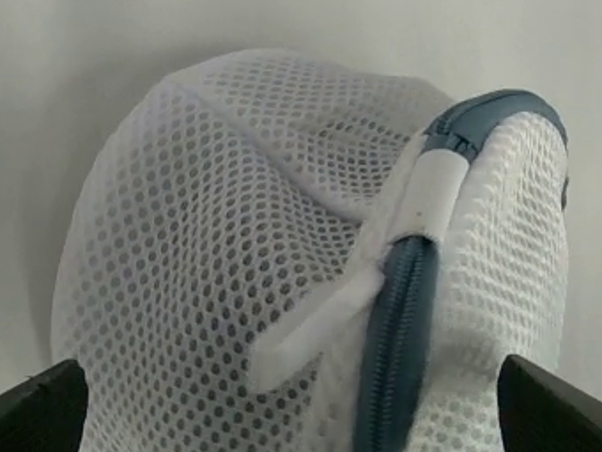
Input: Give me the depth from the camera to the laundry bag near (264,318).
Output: 14.3 centimeters.
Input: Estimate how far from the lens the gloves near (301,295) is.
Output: Not in view.
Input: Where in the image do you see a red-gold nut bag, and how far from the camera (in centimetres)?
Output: No red-gold nut bag in view.
